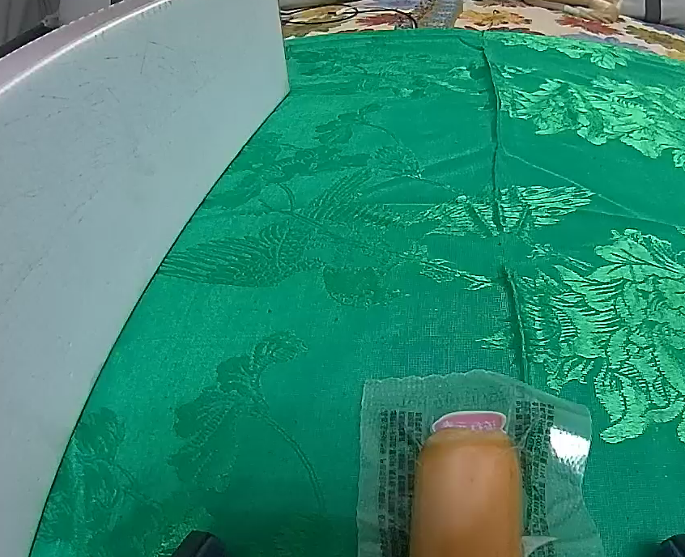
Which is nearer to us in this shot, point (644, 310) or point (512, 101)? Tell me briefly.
Point (644, 310) is closer.

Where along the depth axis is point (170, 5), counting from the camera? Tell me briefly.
Roughly 185 mm.

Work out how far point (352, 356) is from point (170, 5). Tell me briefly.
About 169 mm, straight-line.

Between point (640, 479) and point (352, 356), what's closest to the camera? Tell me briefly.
I'd say point (640, 479).

